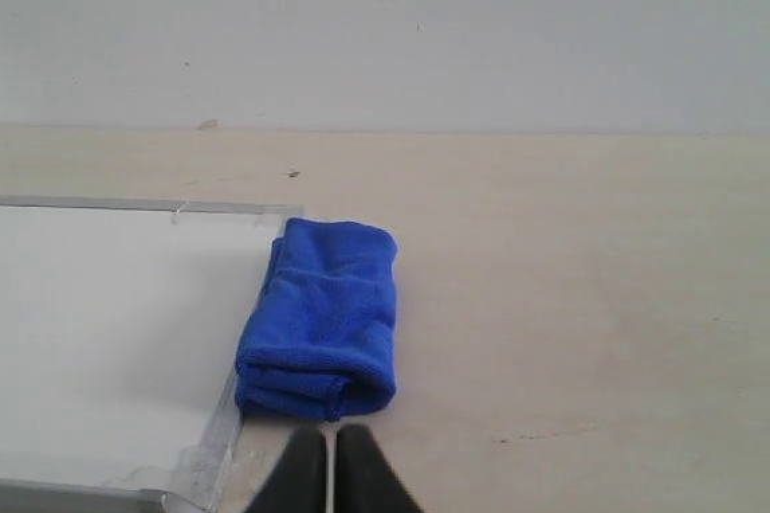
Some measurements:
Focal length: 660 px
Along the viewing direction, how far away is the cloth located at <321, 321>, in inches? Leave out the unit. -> 14.9
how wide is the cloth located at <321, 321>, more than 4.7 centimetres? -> Yes.
